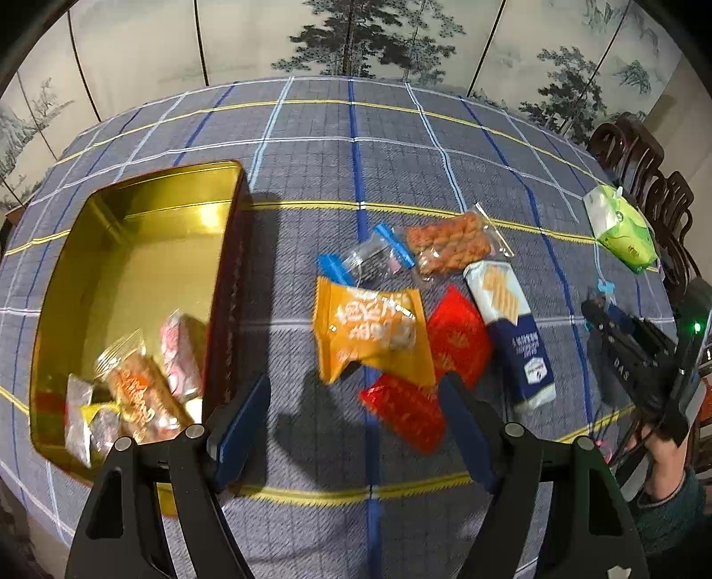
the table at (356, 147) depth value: 26.5 cm
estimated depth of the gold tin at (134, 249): 18.8 cm
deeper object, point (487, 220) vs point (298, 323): point (487, 220)
